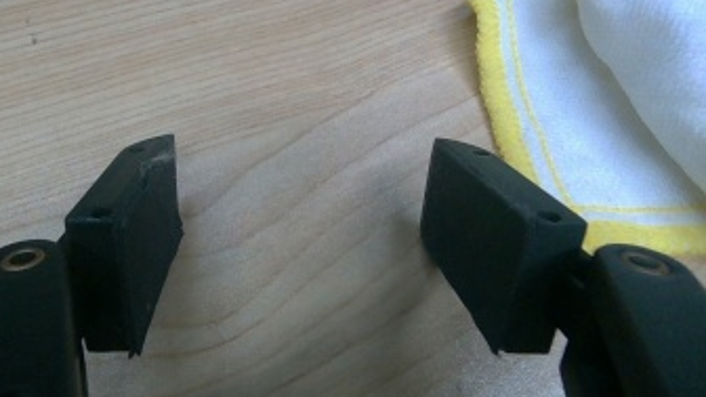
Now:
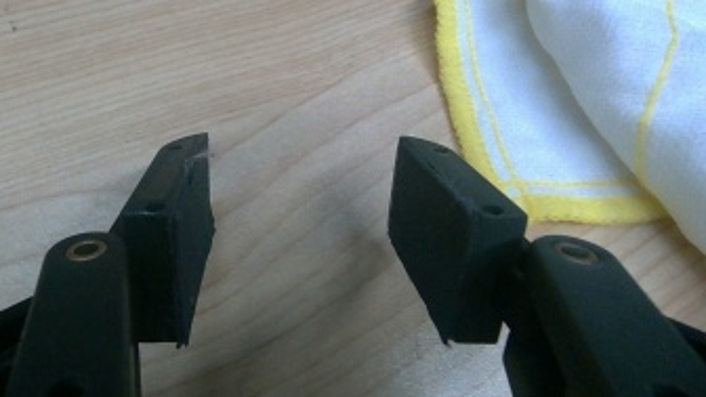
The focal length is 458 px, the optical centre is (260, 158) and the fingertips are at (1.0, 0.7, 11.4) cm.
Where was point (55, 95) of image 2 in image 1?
[73, 109]
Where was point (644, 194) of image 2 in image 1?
out of view
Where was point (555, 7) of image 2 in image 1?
[613, 12]
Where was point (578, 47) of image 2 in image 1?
[641, 56]
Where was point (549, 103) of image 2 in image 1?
[605, 119]
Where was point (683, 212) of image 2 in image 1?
out of view
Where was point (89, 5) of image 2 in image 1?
[110, 16]
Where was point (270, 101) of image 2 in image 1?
[296, 116]
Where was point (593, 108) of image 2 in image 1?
[659, 124]
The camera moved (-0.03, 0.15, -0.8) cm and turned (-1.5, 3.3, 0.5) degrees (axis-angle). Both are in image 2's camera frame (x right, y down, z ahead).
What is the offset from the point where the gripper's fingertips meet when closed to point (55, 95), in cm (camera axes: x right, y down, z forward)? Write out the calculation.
In image 1: (73, 109)
Lens distortion: small
Without the rotation = (73, 109) rotated by (1.5, -3.3, -0.5) degrees = (40, 97)
Parallax in x = 40 - 55 = -15 px
Pixels from centre = 40 - 260 = -220 px
Depth = (focal length × move right - pixels from centre × move ahead) / parallax = (458 × (-0.03) - (-220) × (-0.8)) / (-15) = (-13.74 - 176) / (-15) = -189.74 / (-15) = 12.6 cm
Right of the camera = (x - centre x) × depth / focal length = (55 - 260) × 12.6 / 458 = -5.6 cm
Down from the camera = (y - centre y) × depth / focal length = (95 - 158) × 12.6 / 458 = -1.7 cm
From the fingertips = (right, down, depth) - fingertips = (-5.6, -1.7, 12.6) - (1.0, 0.7, 11.4) = (-6.6, -2.4, 1.2) cm
Between the fingers? no
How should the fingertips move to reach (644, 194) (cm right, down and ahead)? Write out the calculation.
In image 1: out of view, so can't triangulate
Estimated depth ≈ 12.1 cm
Right of the camera ≈ 10.3 cm
Down from the camera ≈ 1.0 cm
From the fingertips = (right, down, depth) - fingertips = (10.3, 1.0, 12.1) - (1.0, 0.7, 11.4) = (9.3, 0.3, 0.7) cm
Between the fingers? no
